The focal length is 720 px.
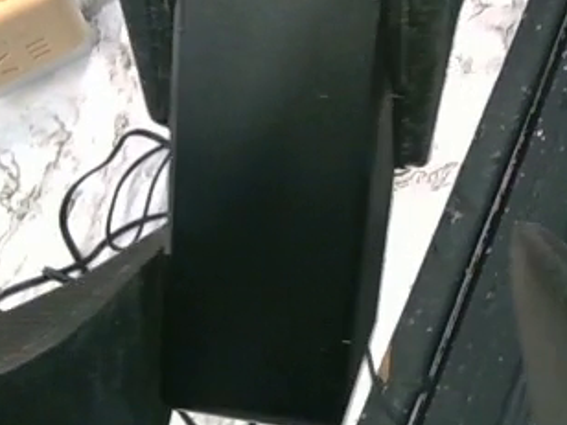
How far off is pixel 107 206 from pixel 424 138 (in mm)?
278

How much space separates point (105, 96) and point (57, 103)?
22 millimetres

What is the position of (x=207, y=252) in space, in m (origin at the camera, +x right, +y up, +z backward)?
(-0.011, -0.006, -0.113)

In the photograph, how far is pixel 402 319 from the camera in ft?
1.270

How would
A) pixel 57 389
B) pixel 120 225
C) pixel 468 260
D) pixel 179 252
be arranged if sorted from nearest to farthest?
pixel 57 389
pixel 179 252
pixel 120 225
pixel 468 260

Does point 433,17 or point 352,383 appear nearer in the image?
point 433,17

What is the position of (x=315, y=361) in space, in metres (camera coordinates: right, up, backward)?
(0.005, -0.023, -0.115)

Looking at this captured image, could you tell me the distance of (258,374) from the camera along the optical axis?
0.118 metres

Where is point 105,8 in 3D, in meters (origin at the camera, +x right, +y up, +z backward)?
(-0.089, 0.103, -0.372)

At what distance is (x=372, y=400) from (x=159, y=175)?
0.159 meters

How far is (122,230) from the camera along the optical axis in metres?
0.368

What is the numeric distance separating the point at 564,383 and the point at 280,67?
60 millimetres

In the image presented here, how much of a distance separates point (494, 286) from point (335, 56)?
322mm

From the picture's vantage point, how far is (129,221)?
369 mm

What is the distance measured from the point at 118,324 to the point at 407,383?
30.2cm

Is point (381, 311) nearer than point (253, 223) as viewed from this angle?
No

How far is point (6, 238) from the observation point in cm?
36.2

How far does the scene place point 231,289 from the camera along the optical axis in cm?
11.4

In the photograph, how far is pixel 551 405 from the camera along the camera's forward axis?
0.356ft

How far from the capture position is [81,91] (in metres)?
0.369

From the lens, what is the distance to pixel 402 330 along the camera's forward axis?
38.7cm

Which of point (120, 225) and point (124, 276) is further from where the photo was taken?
point (120, 225)

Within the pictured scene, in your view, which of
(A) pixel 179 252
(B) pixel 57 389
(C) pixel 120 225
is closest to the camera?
(B) pixel 57 389
